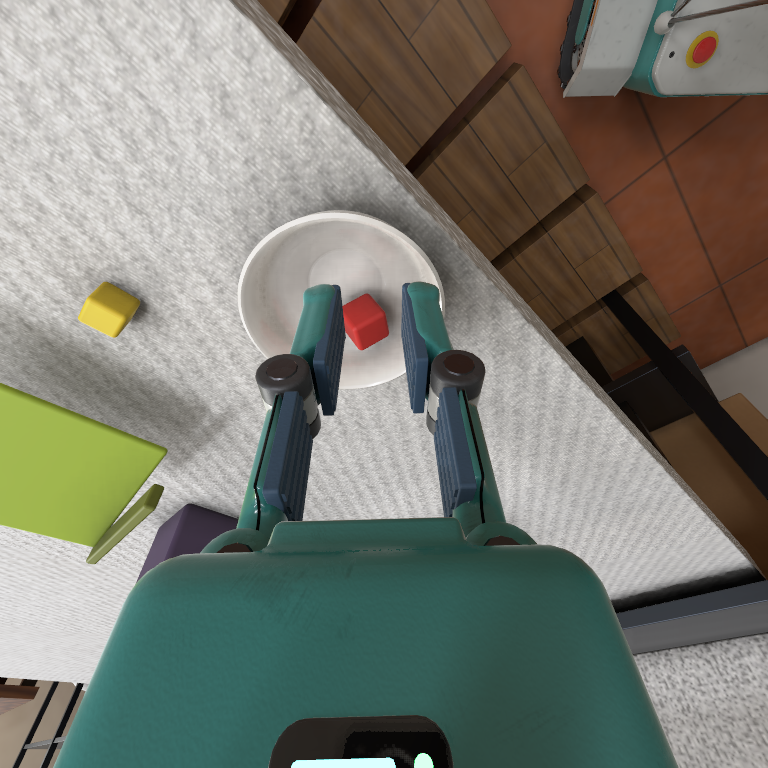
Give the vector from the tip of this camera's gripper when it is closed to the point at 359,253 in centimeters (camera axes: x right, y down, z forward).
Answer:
(-1.1, -6.3, 9.7)

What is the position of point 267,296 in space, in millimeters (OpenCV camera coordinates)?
(-73, -55, 234)

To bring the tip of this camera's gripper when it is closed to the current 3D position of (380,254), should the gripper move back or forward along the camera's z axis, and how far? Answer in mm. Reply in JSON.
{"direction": "forward", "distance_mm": 94}

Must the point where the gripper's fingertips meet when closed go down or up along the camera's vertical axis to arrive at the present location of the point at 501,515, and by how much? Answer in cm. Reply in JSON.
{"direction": "down", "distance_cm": 4.7}

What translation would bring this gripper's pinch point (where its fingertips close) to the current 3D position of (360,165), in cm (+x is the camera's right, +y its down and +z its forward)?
(-0.9, -10.2, 6.9)

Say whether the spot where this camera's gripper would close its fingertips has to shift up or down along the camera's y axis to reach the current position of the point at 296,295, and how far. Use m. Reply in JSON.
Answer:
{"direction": "up", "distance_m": 0.041}

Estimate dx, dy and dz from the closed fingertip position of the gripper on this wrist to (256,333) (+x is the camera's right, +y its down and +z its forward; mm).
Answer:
(-74, -13, 93)

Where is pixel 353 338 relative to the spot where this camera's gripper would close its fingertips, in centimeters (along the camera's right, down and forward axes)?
(-1.5, -1.1, 10.4)

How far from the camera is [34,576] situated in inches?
24.16

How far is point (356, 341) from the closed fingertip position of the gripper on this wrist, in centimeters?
10.3

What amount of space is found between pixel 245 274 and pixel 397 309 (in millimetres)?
101

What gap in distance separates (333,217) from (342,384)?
114 mm

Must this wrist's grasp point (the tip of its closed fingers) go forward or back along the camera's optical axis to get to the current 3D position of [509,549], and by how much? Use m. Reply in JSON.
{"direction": "back", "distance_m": 0.078}

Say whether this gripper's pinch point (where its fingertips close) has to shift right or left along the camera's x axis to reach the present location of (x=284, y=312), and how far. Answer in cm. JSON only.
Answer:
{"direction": "left", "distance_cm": 6.3}

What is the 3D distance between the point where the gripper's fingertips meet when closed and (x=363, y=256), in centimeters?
11.7

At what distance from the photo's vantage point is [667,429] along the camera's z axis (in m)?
1.070

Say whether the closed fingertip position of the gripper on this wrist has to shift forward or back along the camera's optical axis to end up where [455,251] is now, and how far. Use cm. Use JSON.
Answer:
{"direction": "forward", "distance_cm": 10.5}

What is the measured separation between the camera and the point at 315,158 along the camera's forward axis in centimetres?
20.1

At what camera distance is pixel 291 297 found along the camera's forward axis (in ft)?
0.808

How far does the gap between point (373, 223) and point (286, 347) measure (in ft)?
0.350
